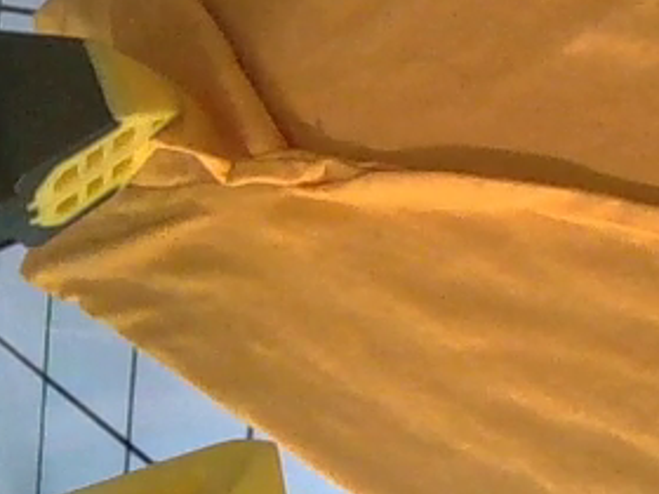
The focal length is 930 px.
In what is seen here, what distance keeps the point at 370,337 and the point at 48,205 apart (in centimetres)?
11.5

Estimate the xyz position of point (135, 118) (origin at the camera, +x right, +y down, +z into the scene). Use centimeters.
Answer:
(-6.5, -4.4, 32.4)

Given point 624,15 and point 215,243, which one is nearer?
point 624,15

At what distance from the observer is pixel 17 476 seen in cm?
59.8

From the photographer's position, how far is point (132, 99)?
0.327 m

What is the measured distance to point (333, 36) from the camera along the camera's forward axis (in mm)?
330

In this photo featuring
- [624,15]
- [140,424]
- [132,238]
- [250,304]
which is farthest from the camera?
[140,424]

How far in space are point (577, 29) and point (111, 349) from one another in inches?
12.59

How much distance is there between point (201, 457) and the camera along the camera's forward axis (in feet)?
0.298

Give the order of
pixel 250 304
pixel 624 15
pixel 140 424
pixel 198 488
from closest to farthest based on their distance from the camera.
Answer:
pixel 198 488
pixel 624 15
pixel 250 304
pixel 140 424

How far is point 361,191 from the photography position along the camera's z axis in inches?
12.49

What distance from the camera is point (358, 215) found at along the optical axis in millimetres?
323

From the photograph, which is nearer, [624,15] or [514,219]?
[624,15]

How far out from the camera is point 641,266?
0.234m

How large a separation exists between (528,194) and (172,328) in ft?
0.687

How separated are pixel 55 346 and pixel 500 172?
346 millimetres

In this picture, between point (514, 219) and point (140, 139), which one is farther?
point (140, 139)

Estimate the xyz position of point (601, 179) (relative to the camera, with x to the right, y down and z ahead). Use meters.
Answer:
(0.073, -0.018, 0.243)

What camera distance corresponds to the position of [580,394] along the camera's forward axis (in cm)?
25.5

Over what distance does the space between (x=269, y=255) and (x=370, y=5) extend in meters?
0.106

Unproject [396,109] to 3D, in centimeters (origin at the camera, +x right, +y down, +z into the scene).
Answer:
(2.2, -4.6, 30.6)

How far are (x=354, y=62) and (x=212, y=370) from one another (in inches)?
5.87

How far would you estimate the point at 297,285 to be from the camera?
35.4cm
